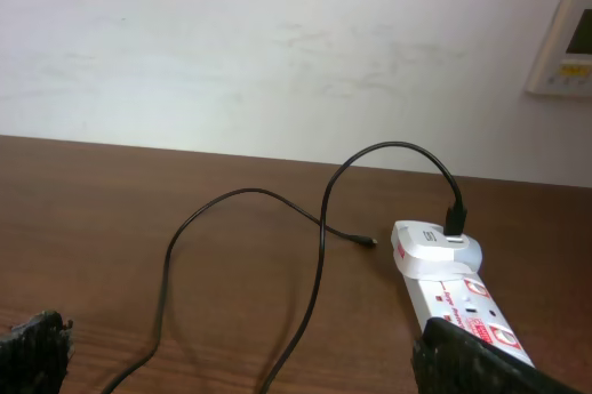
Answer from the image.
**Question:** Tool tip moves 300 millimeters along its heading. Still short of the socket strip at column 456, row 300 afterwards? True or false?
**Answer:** false

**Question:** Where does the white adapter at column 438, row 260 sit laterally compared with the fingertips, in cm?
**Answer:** right 17 centimeters

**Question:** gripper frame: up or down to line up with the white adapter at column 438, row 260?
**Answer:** down

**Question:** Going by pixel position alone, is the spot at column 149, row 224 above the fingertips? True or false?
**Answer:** true

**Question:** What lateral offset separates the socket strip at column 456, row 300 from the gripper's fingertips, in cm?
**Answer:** right 18 centimeters

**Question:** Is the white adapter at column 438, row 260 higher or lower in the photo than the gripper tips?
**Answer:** higher

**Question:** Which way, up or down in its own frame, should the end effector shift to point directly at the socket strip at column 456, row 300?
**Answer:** down

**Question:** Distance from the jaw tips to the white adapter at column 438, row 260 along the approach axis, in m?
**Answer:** 0.21 meters

